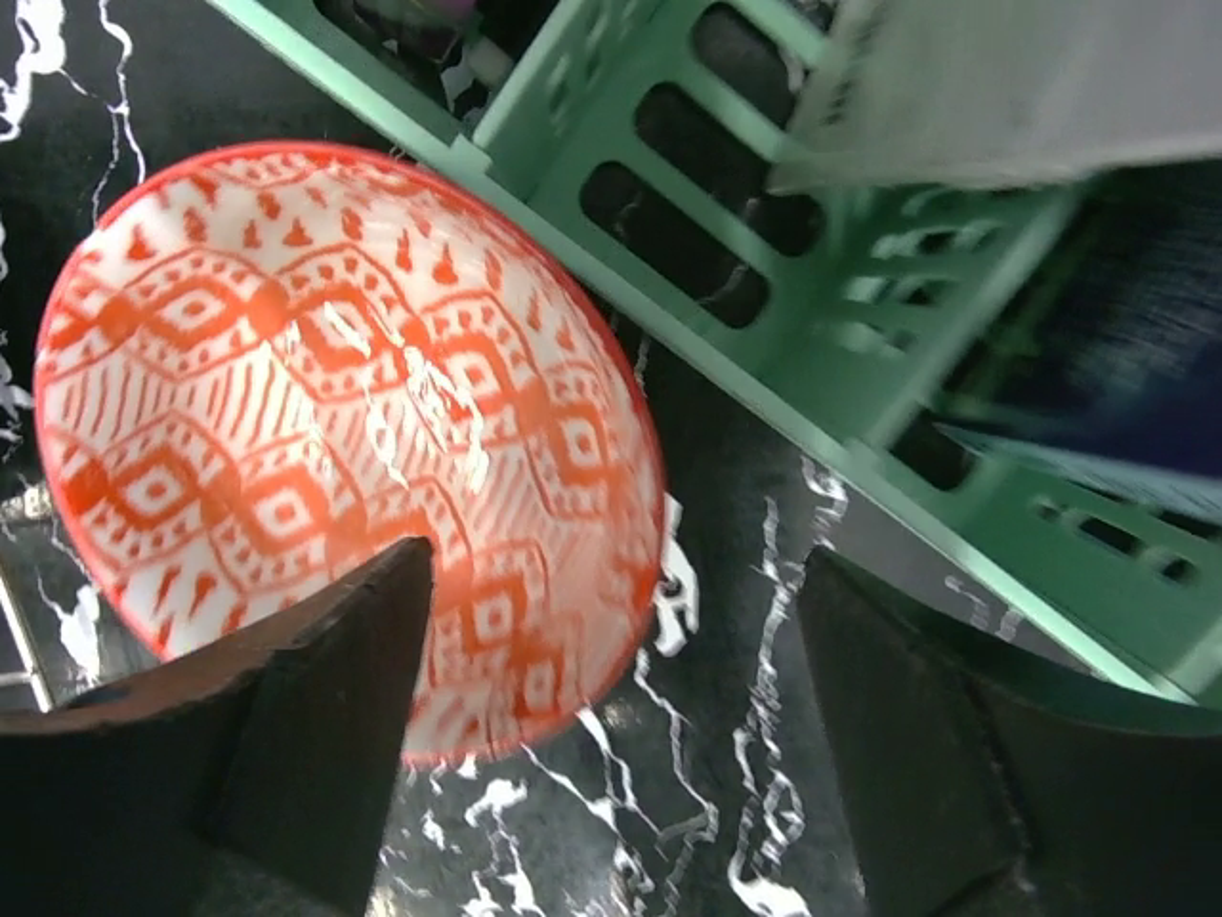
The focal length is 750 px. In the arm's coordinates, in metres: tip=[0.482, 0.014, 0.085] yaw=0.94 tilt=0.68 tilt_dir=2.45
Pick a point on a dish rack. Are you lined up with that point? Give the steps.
Dish rack: pixel (846, 333)
Going straight down, the gripper lands at: (609, 564)
Offset right in the image ≈ 0.054 m
Offset up in the image ≈ 0.045 m
Image right, in the arm's axes = (cos(yaw), sin(yaw)) = (cos(0.94), sin(0.94)) = (0.590, 0.808)
Image up, in the arm's axes = (-sin(yaw), cos(yaw)) = (-0.808, 0.590)
Move = offset right × image right + offset up × image up = 0.054 × (0.590, 0.808) + 0.045 × (-0.808, 0.590) = (-0.005, 0.070) m
Target = tip + move = (0.482, 0.014) + (-0.005, 0.070) = (0.477, 0.084) m
Length of the move = √((-0.005)² + 0.070²) = 0.070 m
Lined up (within 0.02 m)? 0.070 ≥ 0.02, so no
